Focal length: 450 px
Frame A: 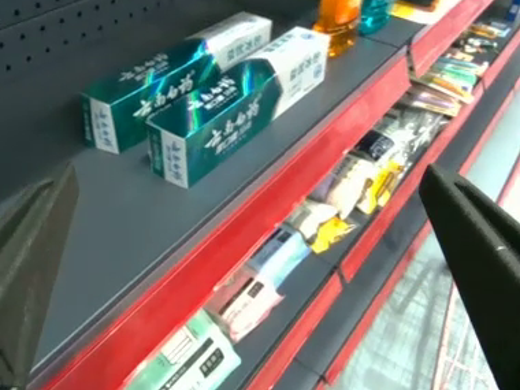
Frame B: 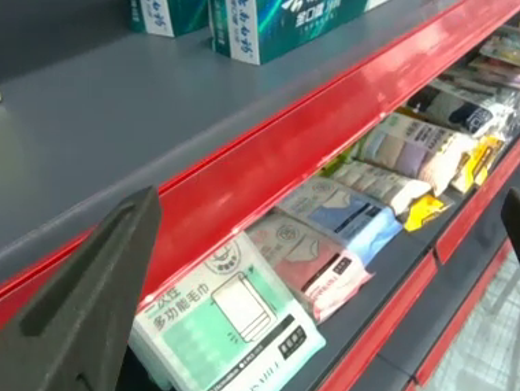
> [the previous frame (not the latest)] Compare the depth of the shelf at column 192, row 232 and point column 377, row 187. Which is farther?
From the camera's viewpoint, the farther of the shelf at column 192, row 232 and point column 377, row 187 is point column 377, row 187.
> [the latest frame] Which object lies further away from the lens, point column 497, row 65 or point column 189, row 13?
Measured from the camera, the farther of point column 497, row 65 and point column 189, row 13 is point column 497, row 65.
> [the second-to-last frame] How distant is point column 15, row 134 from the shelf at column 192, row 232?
As the crow flies, the shelf at column 192, row 232 to point column 15, row 134 is 20.9 centimetres.
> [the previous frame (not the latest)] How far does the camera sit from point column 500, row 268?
The distance from the camera to point column 500, row 268 is 10.0 centimetres.
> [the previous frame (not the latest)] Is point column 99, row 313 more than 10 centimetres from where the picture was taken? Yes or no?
Yes
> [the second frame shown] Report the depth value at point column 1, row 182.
The depth of point column 1, row 182 is 19.6 centimetres.
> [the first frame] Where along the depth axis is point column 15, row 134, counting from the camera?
Point column 15, row 134 has a depth from the camera of 38.9 centimetres.
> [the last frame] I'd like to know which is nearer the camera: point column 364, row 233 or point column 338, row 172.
Of point column 364, row 233 and point column 338, row 172, nearest the camera position is point column 364, row 233.
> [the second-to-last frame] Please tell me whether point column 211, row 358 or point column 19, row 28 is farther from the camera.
From the camera's viewpoint, the farther of point column 211, row 358 and point column 19, row 28 is point column 211, row 358.
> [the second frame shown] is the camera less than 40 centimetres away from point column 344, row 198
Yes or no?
No
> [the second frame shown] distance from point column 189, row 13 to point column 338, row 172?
Point column 189, row 13 and point column 338, row 172 are 54.3 centimetres apart.
